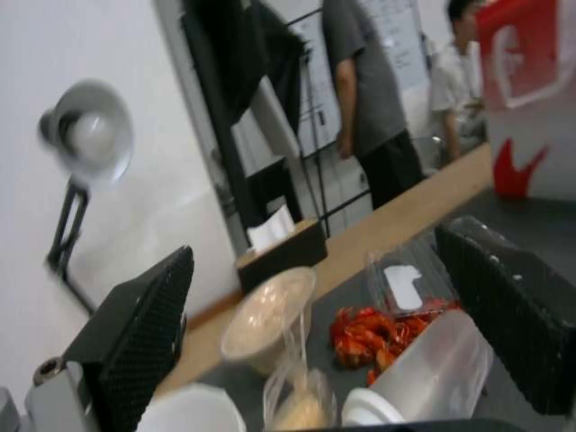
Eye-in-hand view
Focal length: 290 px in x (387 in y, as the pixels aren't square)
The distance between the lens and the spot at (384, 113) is 142.0 centimeters.
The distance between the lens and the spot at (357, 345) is 39.8 centimeters.
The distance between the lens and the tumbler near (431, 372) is 23.6 centimeters.
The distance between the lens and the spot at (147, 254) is 76.3 centimeters.
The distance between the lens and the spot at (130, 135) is 51.6 centimeters.
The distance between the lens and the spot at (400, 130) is 145.4 centimeters.
